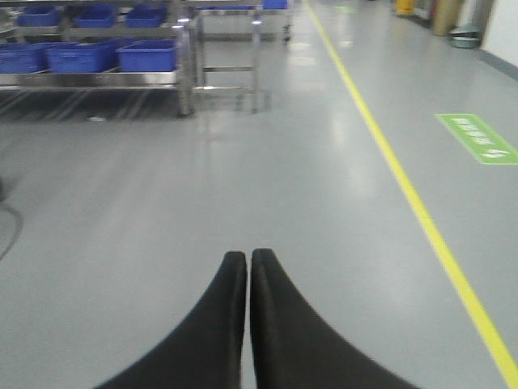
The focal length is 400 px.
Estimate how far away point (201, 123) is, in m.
2.79
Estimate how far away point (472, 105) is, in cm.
301.8
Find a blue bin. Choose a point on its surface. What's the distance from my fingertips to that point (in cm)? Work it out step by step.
Where the fingertips would meet: pixel (250, 276), depth ≈ 12.0 cm
Blue bin: pixel (146, 56), depth ≈ 257.9 cm
Ahead = object depth − fingertip depth = 257.9 − 12.0 = 245.9 cm
Right of the fingertips ≈ -66.3 cm
Down from the fingertips ≈ -80.6 cm
Distance = √(ahead² + right² + down²) = √(245.9² + (-66.3)² + (-80.6)²) = 267.1 cm
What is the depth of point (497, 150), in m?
2.37
